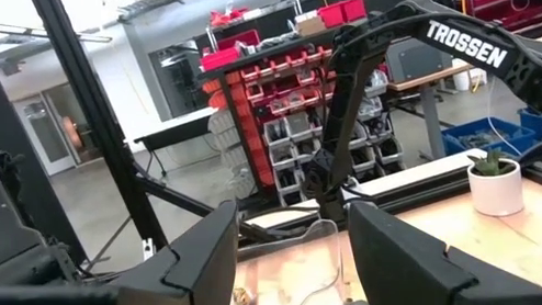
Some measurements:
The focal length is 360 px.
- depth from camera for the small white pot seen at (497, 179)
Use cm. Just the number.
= 58.1
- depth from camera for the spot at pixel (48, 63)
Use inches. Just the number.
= 183.7
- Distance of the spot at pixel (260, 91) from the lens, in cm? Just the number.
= 234.3
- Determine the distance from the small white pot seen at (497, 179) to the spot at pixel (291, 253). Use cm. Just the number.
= 37.8
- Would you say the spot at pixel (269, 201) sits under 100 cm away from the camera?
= No
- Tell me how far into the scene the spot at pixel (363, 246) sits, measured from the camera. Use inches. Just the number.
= 3.7
